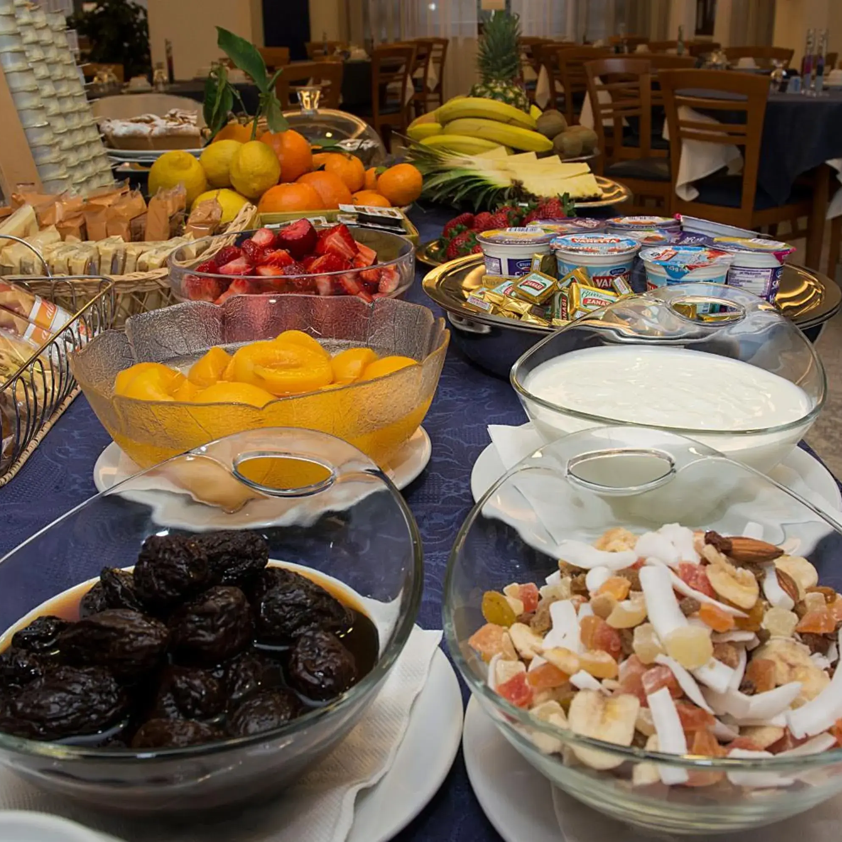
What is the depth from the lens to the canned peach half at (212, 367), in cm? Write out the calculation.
Edges: (193, 384), (228, 353)
Real span across the line of sight: about 4.2 cm
Span in the image = sqrt((228 - 193)^2 + (384 - 353)^2) = 47 px
Focal length: about 880 px
Distance from the camera = focal length * real span / span in the image = 880 * 4.2 / 47 = 78.6 cm
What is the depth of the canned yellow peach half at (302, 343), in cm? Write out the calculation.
Edges: (275, 337), (328, 353)
Real span across the line of sight: about 5.0 cm
Span in the image = sqrt((328 - 275)^2 + (353 - 337)^2) = 55 px
Distance from the camera = focal length * real span / span in the image = 880 * 5.0 / 55 = 80.0 cm
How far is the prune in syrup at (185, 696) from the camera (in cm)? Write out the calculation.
Edges: (155, 695), (226, 695)
Real span across the line of sight: about 3.4 cm
Span in the image = 226 - 155 = 71 px
Distance from the camera = focal length * real span / span in the image = 880 * 3.4 / 71 = 42.1 cm
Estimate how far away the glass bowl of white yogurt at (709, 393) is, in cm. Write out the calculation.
Edges: (522, 355), (824, 401)
Real span across the line of sight: about 27.7 cm
Span in the image = sqrt((824 - 522)^2 + (401 - 355)^2) = 305 px
Distance from the camera = focal length * real span / span in the image = 880 * 27.7 / 305 = 79.9 cm
